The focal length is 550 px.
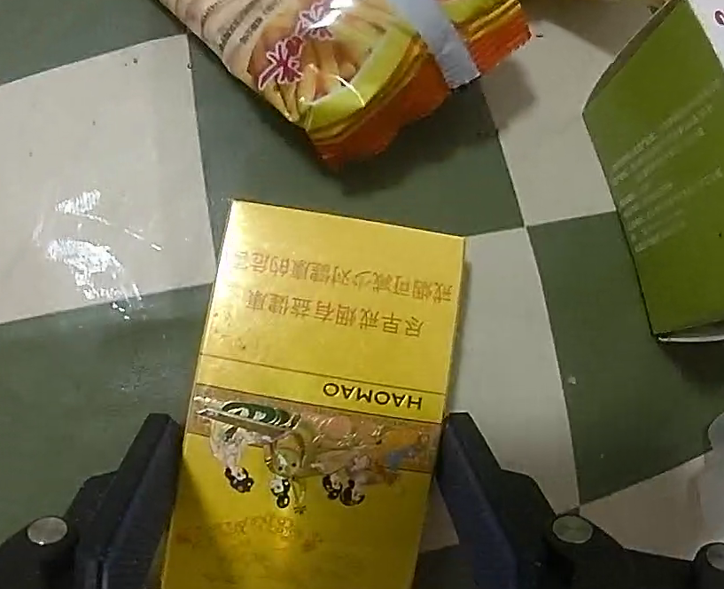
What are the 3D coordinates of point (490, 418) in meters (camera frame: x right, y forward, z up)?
(0.035, 0.141, -0.033)

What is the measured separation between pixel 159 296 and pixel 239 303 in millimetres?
35

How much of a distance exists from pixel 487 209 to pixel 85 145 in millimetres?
128

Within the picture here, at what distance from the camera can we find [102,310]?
14.2 cm

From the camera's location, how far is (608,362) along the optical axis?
149mm

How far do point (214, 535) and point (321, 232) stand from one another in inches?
2.96

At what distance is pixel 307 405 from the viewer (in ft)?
0.391

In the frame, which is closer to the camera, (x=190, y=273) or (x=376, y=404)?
(x=376, y=404)

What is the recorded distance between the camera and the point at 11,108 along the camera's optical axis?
155 mm

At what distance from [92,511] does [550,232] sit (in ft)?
0.457

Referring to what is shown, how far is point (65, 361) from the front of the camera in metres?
0.137

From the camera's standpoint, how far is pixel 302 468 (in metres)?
0.116

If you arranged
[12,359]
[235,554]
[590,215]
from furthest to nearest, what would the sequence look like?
[590,215] → [12,359] → [235,554]

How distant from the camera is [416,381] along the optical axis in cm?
12.2

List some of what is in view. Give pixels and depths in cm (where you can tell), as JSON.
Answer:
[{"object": "gold HAOMAO cigarette box", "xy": [321, 416], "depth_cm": 11.9}, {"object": "snack bag", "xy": [347, 7]}]

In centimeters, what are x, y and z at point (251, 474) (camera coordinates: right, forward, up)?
(-2.4, 11.5, -4.0)

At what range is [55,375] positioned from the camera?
13.6cm

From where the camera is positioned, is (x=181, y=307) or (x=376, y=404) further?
(x=181, y=307)
